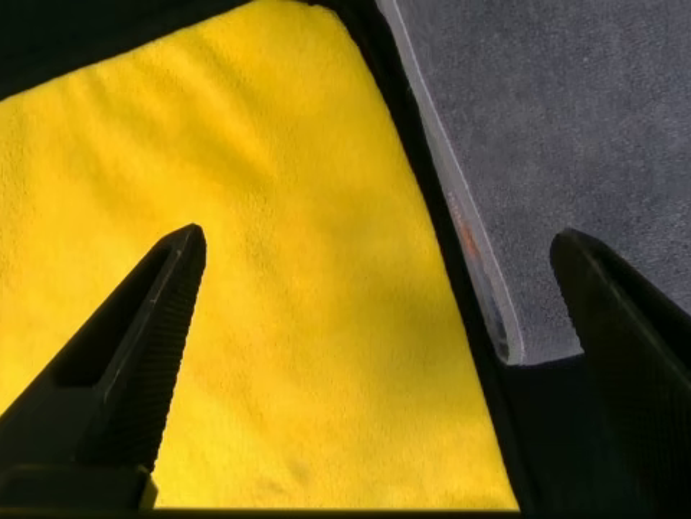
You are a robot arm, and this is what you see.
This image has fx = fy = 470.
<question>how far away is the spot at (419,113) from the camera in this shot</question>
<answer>around 8.1 in</answer>
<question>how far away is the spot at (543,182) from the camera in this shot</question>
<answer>around 7.6 in</answer>
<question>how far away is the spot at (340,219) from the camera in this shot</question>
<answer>around 8.3 in</answer>
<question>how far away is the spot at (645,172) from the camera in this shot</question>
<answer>around 7.6 in</answer>
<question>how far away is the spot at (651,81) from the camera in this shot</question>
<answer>around 7.5 in</answer>
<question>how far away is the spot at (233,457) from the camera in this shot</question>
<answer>around 8.9 in</answer>
